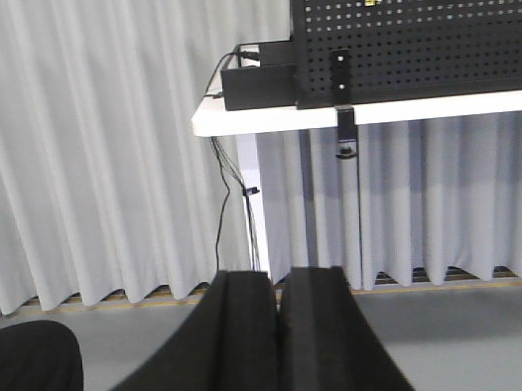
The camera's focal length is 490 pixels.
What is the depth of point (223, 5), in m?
1.474
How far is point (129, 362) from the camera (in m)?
1.525
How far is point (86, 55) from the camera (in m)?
1.498
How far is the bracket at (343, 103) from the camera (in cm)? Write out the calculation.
True span ≈ 18.0 cm
Edge pixels: (339, 49), (348, 158)
Span in the image = √((348 − 339)² + (158 − 49)²) = 109 px
Depth = focal length × true span ÷ span in the image = 490 × 18.0 ÷ 109 = 80.9 cm
